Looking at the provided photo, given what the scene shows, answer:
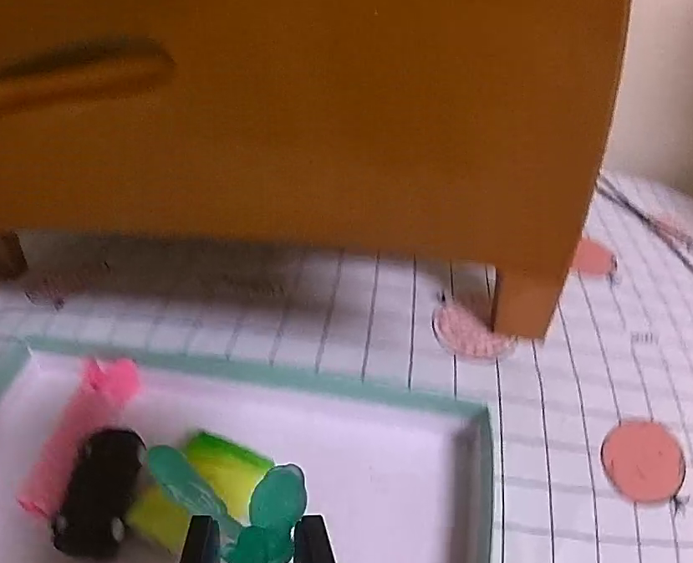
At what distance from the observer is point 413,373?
0.315 m

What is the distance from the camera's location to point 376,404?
271 mm

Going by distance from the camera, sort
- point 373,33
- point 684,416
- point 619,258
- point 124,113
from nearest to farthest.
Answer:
point 373,33 → point 124,113 → point 684,416 → point 619,258

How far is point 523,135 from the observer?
15.8 centimetres

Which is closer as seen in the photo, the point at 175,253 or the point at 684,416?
the point at 684,416

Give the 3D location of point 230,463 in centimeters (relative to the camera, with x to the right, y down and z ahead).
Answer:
(-5.4, 8.6, 22.7)

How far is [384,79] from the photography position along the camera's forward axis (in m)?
0.155

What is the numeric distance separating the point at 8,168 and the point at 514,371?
1.010ft

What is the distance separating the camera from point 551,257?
0.184 metres

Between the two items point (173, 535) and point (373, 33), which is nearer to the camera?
point (373, 33)

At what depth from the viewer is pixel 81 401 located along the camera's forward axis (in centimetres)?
25.3

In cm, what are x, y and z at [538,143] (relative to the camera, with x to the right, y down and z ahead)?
(6.4, -4.8, 15.8)

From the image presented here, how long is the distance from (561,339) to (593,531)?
0.486 ft

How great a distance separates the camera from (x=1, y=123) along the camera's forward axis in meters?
0.174

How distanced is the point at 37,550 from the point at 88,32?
24.2cm

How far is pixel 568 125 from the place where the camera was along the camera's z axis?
0.152 m

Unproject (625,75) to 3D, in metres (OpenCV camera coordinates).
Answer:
(0.357, -0.275, 0.545)

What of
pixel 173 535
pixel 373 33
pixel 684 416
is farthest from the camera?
pixel 684 416

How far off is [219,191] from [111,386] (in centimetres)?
15.0

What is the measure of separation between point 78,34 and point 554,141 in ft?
0.538

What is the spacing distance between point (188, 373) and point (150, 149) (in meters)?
0.147

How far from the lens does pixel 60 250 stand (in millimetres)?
418

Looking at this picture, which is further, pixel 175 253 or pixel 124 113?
pixel 175 253
